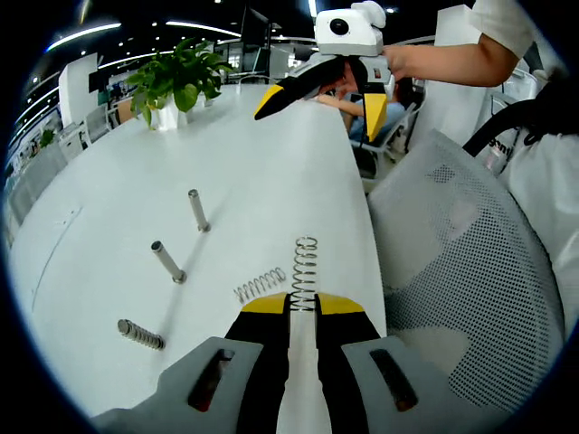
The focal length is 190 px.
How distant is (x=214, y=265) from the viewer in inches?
7.57

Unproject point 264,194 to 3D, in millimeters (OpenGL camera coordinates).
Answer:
(-50, 26, -288)

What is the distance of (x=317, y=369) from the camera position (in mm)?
126

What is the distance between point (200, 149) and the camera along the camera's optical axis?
0.39 metres

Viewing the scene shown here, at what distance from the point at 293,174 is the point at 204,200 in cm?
16.1

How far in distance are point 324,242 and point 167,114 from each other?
0.61 meters

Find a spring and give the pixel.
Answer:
(306, 265)

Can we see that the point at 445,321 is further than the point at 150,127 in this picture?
No

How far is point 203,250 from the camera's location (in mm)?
204

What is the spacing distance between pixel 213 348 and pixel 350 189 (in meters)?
0.31

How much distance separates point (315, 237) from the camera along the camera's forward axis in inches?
9.40

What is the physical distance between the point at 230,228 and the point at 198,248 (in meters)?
0.05

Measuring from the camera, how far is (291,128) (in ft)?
1.72

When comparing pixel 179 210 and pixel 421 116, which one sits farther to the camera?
pixel 421 116

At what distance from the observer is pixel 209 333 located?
0.14m

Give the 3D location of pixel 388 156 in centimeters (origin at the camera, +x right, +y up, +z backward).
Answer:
(132.8, 81.0, -250.5)

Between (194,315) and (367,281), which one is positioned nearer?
(194,315)

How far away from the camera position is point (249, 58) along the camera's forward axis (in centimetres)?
443.5
